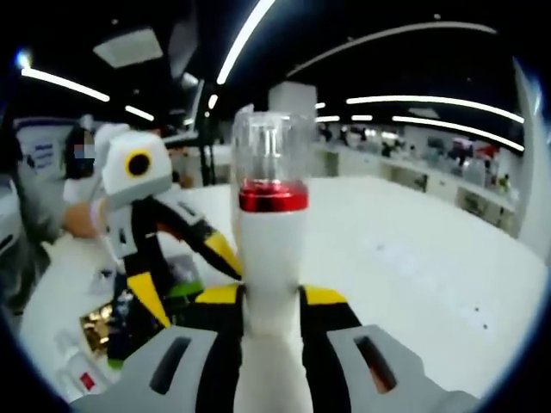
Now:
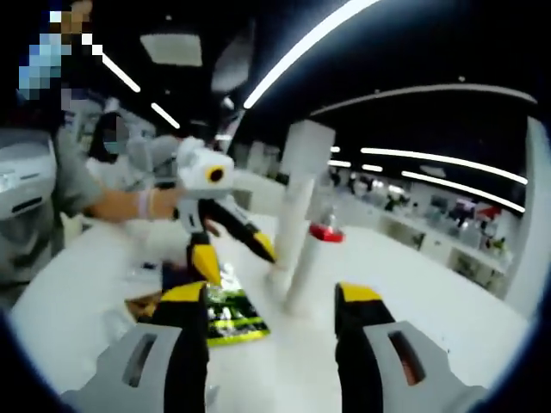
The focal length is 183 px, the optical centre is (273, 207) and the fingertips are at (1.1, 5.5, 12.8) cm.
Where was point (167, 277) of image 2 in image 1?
[120, 283]
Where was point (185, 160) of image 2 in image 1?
[103, 155]
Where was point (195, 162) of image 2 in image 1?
[109, 154]
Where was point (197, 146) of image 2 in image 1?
[116, 133]
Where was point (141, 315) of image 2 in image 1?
[92, 332]
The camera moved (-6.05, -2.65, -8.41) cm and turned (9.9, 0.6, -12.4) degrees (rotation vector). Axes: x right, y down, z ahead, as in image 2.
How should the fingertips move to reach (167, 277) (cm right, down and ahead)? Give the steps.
In image 1: (120, 283)
Lens distortion: too large to triangulate
Depth by eye ≈ 22.6 cm
Right of the camera ≈ -15.8 cm
Down from the camera ≈ 10.5 cm
From the fingertips = (right, down, depth) - fingertips = (-15.8, 10.5, 22.6) - (1.1, 5.5, 12.8) = (-16.9, 5.0, 9.8) cm
Between the fingers? no
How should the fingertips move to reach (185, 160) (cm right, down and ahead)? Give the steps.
In image 1: (103, 155)
Lens distortion: too large to triangulate
Depth by eye ≈ 23.4 cm
Right of the camera ≈ -12.5 cm
Down from the camera ≈ -6.7 cm
From the fingertips = (right, down, depth) - fingertips = (-12.5, -6.7, 23.4) - (1.1, 5.5, 12.8) = (-13.6, -12.2, 10.6) cm
Between the fingers? no
